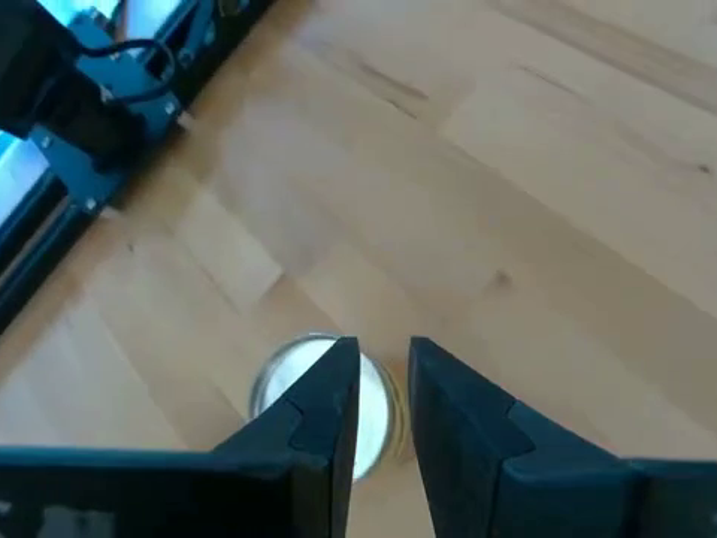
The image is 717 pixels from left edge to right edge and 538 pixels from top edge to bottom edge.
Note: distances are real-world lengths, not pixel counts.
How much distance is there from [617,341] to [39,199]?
1.623ft

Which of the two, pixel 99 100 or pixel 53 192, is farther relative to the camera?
pixel 53 192

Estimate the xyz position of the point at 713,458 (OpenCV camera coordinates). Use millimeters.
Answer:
(173, 92, 240)

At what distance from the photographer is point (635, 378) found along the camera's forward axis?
10.25 inches

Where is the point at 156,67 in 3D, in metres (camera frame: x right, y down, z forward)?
(-0.190, -0.189, 0.445)

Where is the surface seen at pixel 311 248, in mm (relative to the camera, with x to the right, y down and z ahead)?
(-35, -15, 352)

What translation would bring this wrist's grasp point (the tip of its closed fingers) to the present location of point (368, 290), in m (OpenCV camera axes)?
(0.001, -0.005, 0.218)

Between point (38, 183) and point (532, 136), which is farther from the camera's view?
point (38, 183)

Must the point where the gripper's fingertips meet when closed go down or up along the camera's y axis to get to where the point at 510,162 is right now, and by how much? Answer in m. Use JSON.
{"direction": "up", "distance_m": 0.089}

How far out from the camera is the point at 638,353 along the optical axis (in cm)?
26.3

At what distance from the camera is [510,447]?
61 mm

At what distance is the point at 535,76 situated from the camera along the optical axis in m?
0.327

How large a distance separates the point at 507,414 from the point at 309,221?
30.0 centimetres

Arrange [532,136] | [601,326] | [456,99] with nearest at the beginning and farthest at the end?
[601,326]
[532,136]
[456,99]

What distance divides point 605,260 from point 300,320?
0.639ft

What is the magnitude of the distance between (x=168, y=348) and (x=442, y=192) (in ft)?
0.789

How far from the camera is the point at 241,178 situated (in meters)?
0.394

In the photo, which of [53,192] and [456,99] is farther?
[53,192]

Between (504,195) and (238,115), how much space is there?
237 mm

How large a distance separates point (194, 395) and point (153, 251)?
0.133 meters

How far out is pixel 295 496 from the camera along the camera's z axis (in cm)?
3.7

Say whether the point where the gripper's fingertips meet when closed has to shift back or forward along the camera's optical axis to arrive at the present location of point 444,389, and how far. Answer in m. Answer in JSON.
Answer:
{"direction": "back", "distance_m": 0.031}

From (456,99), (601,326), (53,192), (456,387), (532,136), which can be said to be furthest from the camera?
(53,192)

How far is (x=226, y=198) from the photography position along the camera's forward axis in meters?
0.394

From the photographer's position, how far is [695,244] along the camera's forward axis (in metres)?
0.268

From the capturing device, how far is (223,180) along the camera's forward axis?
0.400 metres

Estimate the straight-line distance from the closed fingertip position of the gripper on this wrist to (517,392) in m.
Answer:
0.195
